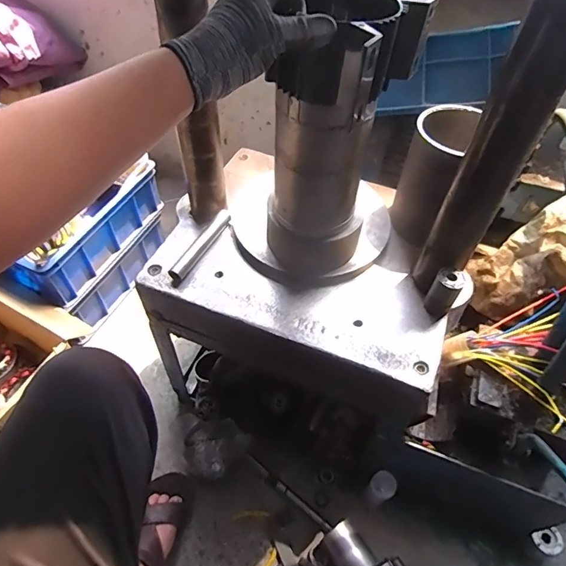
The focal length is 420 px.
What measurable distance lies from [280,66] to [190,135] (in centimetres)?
21.2

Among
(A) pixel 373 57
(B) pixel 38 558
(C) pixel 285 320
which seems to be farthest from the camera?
(C) pixel 285 320

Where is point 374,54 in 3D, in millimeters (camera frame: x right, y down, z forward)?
(79, -200, 361)

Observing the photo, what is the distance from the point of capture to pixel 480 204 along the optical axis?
20.15 inches

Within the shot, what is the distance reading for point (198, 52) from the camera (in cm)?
34.3

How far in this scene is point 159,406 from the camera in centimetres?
96.0

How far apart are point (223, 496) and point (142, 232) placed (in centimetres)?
66.8

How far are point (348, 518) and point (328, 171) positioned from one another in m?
0.674

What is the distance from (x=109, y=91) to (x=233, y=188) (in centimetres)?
45.4

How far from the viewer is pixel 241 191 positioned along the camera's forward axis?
0.774 meters

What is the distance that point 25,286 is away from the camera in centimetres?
95.1

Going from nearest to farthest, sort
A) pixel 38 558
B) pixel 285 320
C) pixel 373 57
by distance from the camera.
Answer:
pixel 373 57
pixel 38 558
pixel 285 320

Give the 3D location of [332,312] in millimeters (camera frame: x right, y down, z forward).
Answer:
(72, 42, 624)

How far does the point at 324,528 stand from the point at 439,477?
0.245m

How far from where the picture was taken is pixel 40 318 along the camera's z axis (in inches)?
33.81

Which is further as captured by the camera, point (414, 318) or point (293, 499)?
point (293, 499)

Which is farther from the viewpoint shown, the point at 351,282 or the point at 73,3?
the point at 73,3

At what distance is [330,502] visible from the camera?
2.832 feet

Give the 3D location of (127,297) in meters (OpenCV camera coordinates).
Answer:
(-0.420, 0.037, 1.146)

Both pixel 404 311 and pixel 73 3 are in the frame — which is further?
pixel 73 3

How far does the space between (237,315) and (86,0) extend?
1069 millimetres

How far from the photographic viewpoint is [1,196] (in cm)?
30.4

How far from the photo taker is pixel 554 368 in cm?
57.9
